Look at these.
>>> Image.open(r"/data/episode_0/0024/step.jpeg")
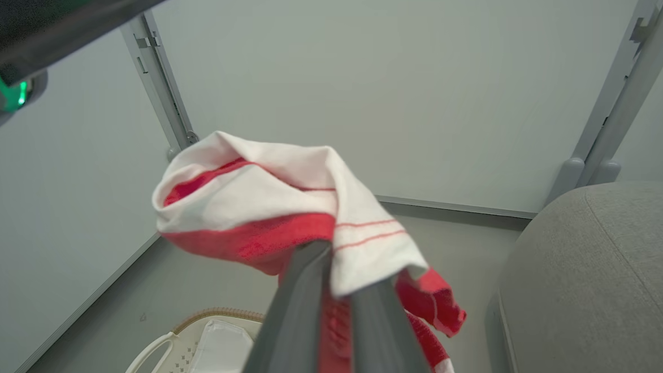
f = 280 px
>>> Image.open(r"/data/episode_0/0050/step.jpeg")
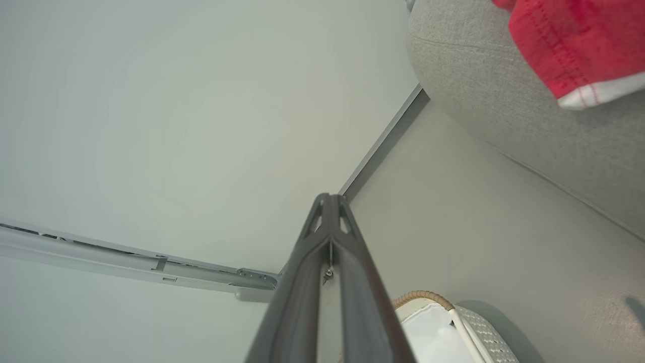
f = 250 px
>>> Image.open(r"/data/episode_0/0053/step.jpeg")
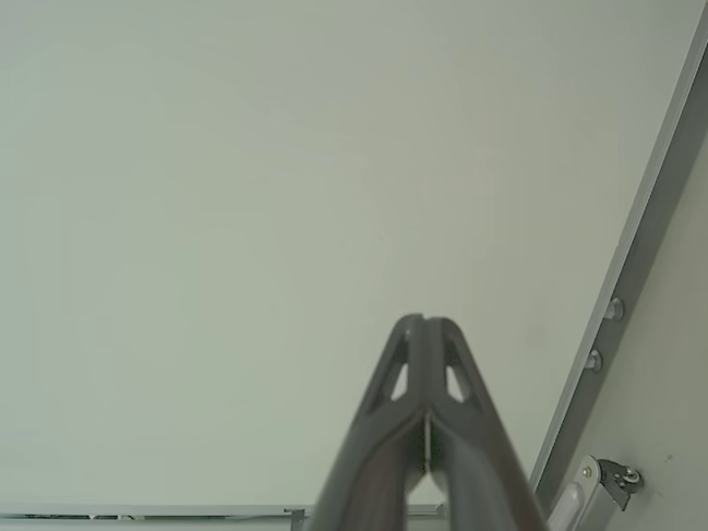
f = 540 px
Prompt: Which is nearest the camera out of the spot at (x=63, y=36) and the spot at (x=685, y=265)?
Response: For the spot at (x=63, y=36) versus the spot at (x=685, y=265), closer to the camera is the spot at (x=63, y=36).

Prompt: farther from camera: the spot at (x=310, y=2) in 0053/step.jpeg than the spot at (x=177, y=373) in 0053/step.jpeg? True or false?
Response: false

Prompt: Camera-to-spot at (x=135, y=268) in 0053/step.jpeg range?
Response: The camera is separated from the spot at (x=135, y=268) in 0053/step.jpeg by 67.0 cm.

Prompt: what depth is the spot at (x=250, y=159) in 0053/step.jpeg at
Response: In camera coordinates, the spot at (x=250, y=159) in 0053/step.jpeg has a depth of 62.4 cm.

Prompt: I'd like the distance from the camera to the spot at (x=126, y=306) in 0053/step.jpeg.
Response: The image puts the spot at (x=126, y=306) in 0053/step.jpeg at a depth of 69.2 cm.

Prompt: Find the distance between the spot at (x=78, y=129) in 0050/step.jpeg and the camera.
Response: The spot at (x=78, y=129) in 0050/step.jpeg has a depth from the camera of 52.1 cm.

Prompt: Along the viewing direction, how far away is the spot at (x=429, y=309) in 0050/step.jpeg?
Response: The range from the camera to the spot at (x=429, y=309) in 0050/step.jpeg is 39.3 cm.

